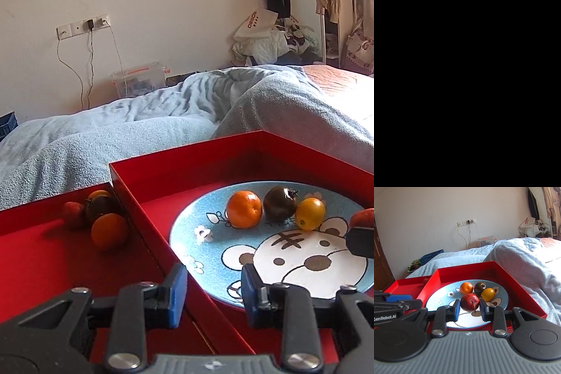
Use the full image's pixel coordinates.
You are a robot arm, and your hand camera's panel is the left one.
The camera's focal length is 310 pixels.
**Which sits in front relative to the camera, the dark tomato at pixel 280,202 or the blue bear plate at pixel 215,278?**
The blue bear plate.

**Which sits in front relative to the camera, the rumpled blue blanket at pixel 134,128 or the red fruit at pixel 74,214?**
The red fruit.

**Am I right that the dark tomato at pixel 280,202 is wider than 3.2 inches?**
No.

